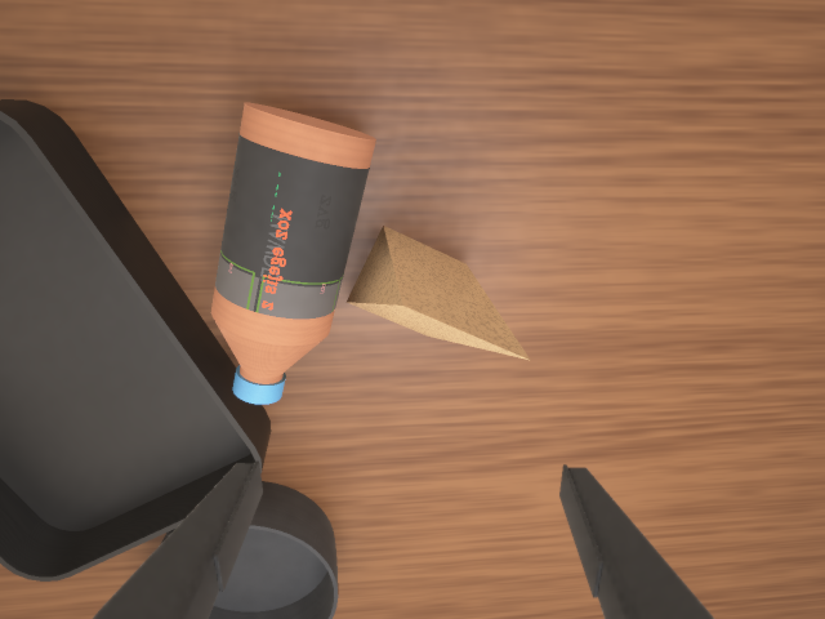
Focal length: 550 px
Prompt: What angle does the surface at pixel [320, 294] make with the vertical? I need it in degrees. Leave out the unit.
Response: 46

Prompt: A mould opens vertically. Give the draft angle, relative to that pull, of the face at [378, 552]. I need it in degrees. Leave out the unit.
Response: 90

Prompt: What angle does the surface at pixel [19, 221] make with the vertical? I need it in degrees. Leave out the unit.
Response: 90

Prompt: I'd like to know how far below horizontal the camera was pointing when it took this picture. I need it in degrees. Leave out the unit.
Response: 68

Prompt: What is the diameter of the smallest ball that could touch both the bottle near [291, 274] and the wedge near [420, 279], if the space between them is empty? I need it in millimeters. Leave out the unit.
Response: 11

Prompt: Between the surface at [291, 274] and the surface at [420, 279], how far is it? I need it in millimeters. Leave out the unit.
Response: 67

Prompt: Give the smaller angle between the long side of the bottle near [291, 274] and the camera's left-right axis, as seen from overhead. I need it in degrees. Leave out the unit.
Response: 74

